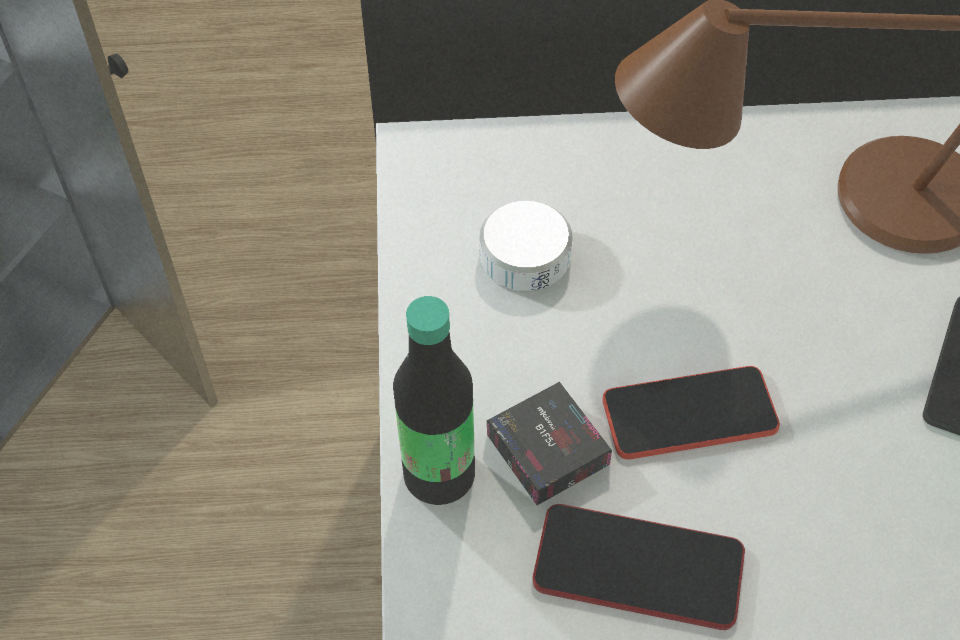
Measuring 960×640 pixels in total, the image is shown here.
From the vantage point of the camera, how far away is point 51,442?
6.394ft

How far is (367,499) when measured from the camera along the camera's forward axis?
6.203 feet

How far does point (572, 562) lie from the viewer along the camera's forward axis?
105.3cm

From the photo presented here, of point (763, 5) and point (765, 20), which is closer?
point (765, 20)

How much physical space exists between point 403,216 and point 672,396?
31.6cm

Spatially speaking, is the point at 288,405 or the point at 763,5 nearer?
the point at 763,5

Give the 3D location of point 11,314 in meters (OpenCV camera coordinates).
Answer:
(-0.728, -0.009, 2.065)

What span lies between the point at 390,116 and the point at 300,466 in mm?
640

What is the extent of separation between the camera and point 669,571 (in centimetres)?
104.8

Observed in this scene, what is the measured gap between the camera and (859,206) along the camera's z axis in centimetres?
124.5

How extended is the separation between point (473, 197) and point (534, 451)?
11.78 inches

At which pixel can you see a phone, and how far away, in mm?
[640,566], 1050 mm

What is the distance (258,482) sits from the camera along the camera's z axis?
6.259ft

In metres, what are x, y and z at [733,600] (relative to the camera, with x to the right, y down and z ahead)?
(0.197, 0.218, 1.033)

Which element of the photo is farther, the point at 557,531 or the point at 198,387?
the point at 198,387

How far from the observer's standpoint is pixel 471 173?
1.30 m

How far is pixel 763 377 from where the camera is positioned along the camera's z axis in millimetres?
1152

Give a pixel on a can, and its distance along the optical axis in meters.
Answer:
(525, 245), 1.201 meters

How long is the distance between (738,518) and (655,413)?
11.3 centimetres
